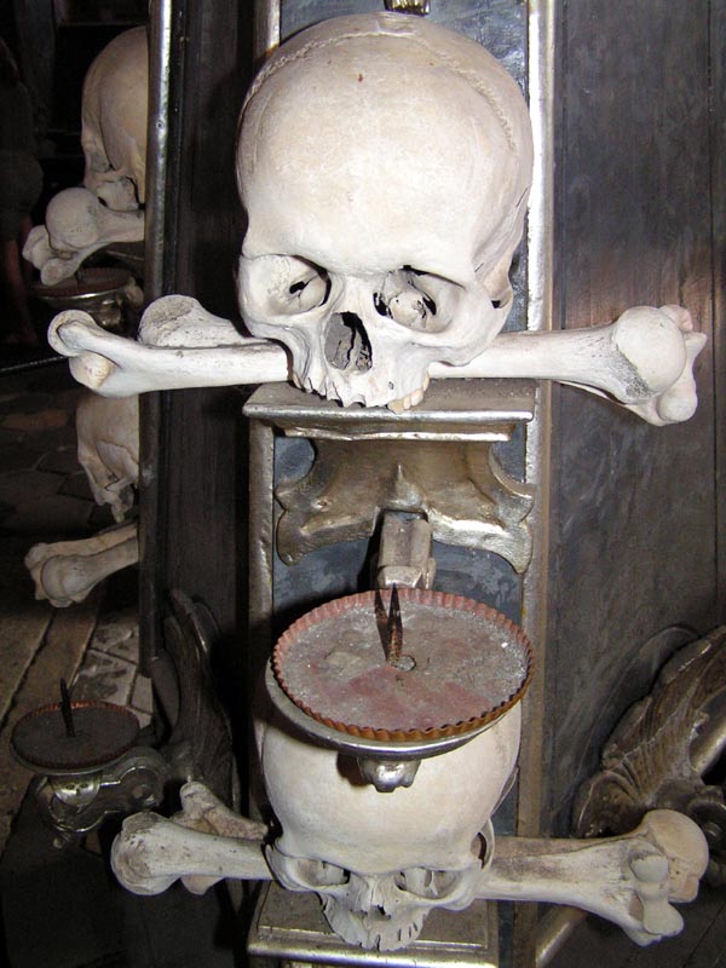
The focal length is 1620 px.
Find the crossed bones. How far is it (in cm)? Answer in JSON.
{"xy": [508, 874], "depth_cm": 87.6}
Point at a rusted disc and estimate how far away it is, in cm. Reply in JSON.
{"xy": [401, 697], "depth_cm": 73.5}
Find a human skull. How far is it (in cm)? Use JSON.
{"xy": [379, 202], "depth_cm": 70.4}
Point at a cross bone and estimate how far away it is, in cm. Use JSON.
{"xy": [228, 359], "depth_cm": 82.5}
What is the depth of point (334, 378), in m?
0.765
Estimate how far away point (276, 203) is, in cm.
72.2
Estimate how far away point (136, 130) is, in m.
1.179
